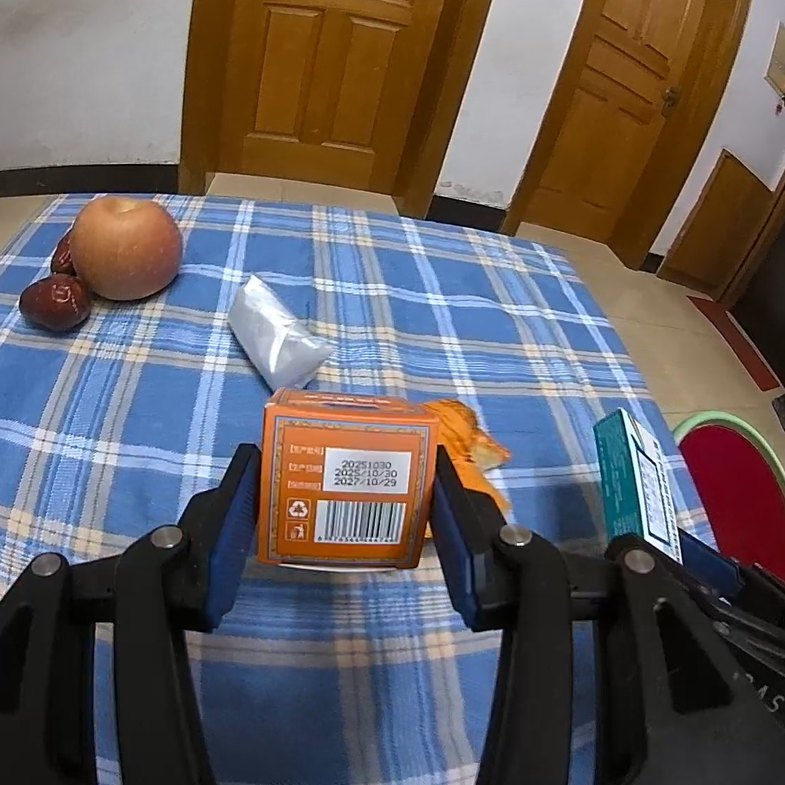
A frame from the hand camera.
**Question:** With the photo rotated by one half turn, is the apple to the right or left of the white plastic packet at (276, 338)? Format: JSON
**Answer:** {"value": "right"}

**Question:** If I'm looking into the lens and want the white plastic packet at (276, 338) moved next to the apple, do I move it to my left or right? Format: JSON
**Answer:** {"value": "right"}

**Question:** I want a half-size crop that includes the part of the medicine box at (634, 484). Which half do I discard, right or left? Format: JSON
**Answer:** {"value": "left"}

